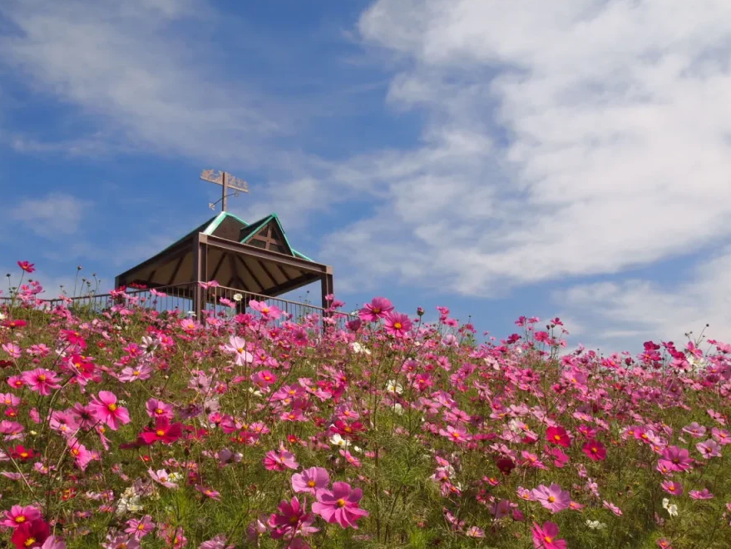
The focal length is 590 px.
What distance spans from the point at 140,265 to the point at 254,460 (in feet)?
44.3

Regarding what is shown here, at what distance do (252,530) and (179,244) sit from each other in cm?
1234

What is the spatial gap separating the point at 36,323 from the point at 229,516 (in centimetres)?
599

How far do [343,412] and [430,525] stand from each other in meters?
0.69

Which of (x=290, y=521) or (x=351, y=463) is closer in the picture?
(x=290, y=521)

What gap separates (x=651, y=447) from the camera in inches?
124

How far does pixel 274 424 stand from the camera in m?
2.94

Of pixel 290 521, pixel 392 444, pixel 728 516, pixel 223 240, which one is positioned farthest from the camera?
pixel 223 240

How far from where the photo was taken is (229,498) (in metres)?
2.24

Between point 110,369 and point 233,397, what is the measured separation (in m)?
0.83

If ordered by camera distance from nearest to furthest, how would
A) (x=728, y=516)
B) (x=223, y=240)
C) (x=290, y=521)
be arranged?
1. (x=290, y=521)
2. (x=728, y=516)
3. (x=223, y=240)

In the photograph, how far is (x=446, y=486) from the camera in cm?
268

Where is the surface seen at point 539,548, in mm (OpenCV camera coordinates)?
(571, 902, 1918)

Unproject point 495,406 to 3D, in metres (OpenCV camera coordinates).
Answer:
(0.75, 0.77, 3.41)

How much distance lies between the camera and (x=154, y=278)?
15685mm

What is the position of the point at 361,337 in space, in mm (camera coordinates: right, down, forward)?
(-33, 482, 4481)

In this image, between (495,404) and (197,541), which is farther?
(495,404)

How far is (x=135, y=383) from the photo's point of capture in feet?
12.5

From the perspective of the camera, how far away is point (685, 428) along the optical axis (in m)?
3.23

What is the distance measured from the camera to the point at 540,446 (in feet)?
10.9

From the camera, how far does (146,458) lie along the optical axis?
8.83 feet

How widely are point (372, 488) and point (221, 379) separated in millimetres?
1090

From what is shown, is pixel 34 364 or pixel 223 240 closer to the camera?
pixel 34 364
